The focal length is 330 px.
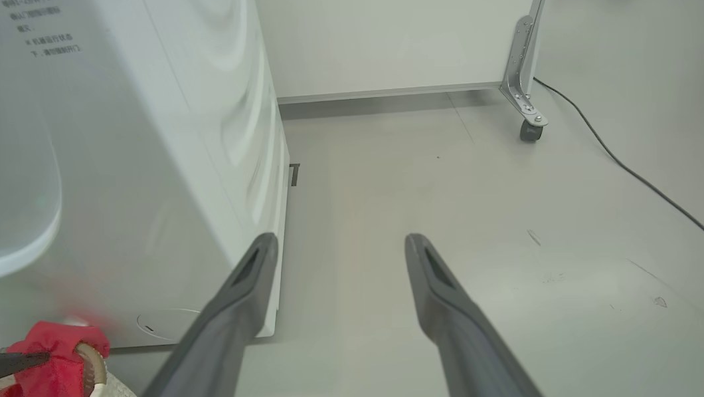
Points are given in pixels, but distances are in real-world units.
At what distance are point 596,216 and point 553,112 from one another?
16.32 inches

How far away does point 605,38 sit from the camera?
1392mm

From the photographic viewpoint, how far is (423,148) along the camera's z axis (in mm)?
883

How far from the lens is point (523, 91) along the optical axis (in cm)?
96.4

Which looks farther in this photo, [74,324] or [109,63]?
[74,324]

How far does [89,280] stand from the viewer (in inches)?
12.71

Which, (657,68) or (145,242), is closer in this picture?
(145,242)

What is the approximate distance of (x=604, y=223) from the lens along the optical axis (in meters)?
0.678

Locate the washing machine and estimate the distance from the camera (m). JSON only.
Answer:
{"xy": [169, 174], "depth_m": 0.247}

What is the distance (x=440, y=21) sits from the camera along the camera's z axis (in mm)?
857

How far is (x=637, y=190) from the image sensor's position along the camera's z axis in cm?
74.4

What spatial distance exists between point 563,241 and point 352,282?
16.39 inches

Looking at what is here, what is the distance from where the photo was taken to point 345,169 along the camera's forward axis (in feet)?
2.727

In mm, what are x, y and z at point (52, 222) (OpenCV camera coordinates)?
(-276, 20, 272)

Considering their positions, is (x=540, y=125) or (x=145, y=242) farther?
(x=540, y=125)

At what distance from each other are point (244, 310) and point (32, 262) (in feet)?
1.210

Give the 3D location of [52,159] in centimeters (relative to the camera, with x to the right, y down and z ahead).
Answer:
(-22.5, -3.0, 22.7)

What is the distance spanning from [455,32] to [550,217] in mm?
507
